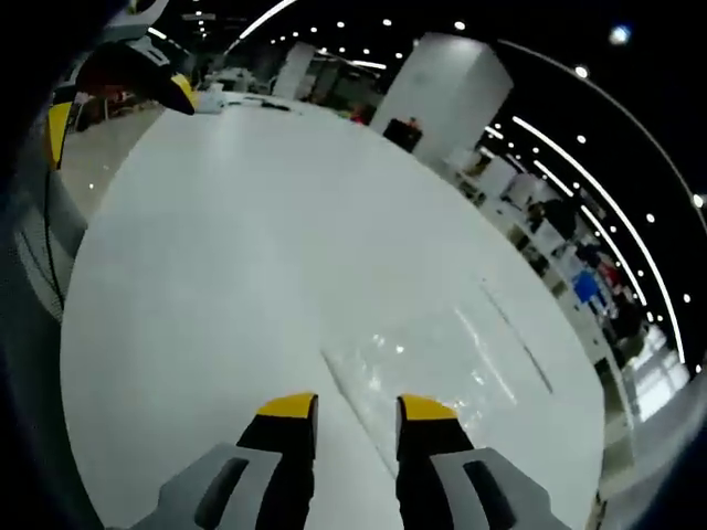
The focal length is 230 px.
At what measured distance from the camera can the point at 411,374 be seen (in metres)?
0.203

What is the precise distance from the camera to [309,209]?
12.53 inches

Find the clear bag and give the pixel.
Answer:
(442, 364)

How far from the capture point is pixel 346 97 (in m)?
3.785

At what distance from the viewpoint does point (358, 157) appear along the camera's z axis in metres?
0.635

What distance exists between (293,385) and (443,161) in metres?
2.766

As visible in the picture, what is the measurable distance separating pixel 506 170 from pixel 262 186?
228.8 centimetres

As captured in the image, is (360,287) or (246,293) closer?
(246,293)

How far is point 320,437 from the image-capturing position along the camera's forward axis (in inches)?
5.28

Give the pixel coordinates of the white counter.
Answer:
(221, 243)

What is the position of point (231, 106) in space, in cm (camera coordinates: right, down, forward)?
(-48.6, -68.3, 63.3)

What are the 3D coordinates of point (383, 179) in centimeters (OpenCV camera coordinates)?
(7.6, -26.5, 57.3)

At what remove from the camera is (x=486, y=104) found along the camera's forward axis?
5.878ft

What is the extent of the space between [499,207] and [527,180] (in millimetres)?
1797

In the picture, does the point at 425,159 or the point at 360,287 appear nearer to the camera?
the point at 360,287

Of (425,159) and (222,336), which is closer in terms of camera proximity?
(222,336)

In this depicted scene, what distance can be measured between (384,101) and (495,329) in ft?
9.343

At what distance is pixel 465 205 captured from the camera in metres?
0.868

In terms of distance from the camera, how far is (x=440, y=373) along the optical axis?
8.56 inches
